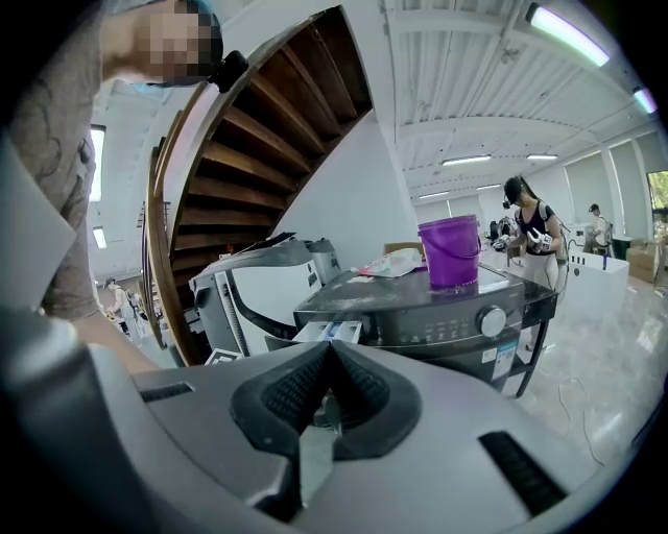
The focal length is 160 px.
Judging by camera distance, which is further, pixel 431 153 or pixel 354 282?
pixel 431 153

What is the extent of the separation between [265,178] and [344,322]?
148.9cm

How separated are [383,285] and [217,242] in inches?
69.15

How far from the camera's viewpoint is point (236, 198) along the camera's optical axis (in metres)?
1.230

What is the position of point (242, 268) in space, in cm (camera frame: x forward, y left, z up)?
(61.5, 39.8, -0.9)

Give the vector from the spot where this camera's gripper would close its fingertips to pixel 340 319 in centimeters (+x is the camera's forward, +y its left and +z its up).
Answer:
(26.3, -1.8, -7.6)

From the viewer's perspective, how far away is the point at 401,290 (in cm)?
40.8

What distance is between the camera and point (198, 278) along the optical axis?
0.662 metres

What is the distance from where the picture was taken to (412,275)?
1.682ft

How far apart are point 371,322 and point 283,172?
70.09 inches

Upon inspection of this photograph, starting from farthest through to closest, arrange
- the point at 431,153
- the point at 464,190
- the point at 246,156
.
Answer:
1. the point at 464,190
2. the point at 431,153
3. the point at 246,156

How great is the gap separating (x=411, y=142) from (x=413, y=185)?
1620mm

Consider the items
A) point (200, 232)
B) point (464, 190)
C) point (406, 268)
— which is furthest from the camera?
point (464, 190)

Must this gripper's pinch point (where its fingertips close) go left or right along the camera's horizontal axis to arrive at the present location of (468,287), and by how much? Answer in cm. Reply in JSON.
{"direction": "right", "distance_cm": 31.8}

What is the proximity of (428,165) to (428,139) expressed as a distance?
1160 mm

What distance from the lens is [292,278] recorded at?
69.0cm

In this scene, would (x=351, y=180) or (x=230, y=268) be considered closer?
(x=230, y=268)

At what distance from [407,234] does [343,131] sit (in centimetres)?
135.3

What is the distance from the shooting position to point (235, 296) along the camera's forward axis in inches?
24.60

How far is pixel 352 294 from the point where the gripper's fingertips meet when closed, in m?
0.369

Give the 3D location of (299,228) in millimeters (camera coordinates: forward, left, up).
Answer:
(1856, 450, 455)

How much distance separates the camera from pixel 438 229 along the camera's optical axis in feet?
1.084

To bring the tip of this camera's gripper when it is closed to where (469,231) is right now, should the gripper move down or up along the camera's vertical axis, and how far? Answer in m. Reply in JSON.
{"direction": "up", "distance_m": 0.136}

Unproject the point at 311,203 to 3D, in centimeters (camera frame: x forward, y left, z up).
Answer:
(175.8, 28.7, 73.2)

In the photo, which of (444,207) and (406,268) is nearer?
(406,268)

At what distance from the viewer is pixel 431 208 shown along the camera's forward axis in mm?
3848

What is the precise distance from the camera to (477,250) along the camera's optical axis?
0.310m
